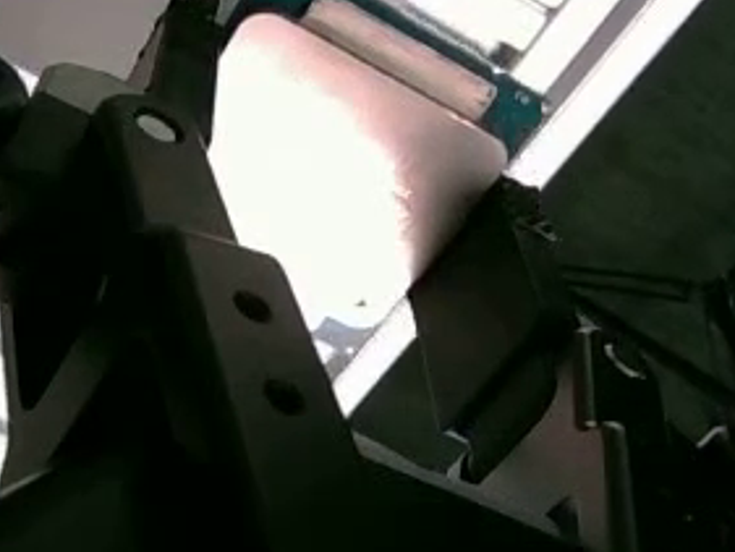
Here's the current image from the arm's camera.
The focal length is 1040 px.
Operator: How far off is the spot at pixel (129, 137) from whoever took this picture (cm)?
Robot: 10.2 centimeters
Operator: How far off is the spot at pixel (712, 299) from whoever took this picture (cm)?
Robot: 128.8 centimeters
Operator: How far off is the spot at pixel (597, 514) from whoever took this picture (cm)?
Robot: 9.4 centimeters
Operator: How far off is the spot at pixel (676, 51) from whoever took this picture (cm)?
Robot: 123.7 centimeters
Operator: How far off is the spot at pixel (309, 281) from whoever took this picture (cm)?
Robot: 15.3 centimeters
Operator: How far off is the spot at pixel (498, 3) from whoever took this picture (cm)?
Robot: 32.8 centimeters
